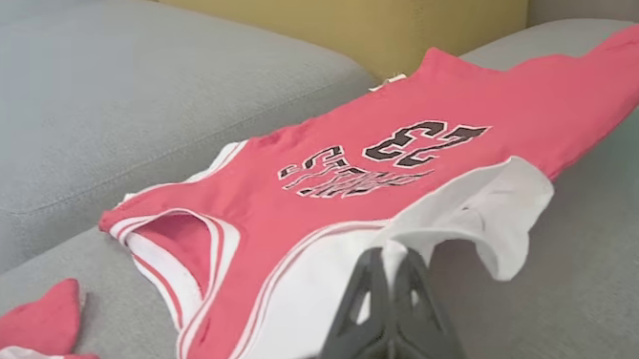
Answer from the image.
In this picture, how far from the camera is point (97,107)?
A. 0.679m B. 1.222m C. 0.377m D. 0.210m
A.
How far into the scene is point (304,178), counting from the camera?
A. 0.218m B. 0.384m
B.
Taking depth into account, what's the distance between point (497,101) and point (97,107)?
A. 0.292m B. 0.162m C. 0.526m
C.
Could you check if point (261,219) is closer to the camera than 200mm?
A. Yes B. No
B.
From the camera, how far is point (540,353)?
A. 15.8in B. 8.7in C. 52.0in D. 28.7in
B.
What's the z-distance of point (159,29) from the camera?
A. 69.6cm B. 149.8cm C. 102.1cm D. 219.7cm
C.
